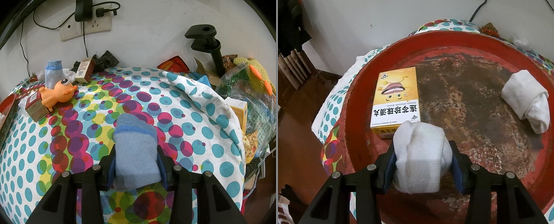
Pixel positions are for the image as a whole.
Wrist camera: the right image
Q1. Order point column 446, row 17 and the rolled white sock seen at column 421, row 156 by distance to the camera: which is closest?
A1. The rolled white sock seen at column 421, row 156 is in front.

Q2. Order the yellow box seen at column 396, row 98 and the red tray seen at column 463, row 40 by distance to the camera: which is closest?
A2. The yellow box is in front.

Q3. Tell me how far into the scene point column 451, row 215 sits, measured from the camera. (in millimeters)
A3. Roughly 85 mm from the viewpoint.

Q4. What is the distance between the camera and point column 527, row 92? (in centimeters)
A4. The depth is 10.1 cm.

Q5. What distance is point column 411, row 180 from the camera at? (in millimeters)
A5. Maybe 76 mm.

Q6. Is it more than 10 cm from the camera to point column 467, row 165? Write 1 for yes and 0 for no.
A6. 0

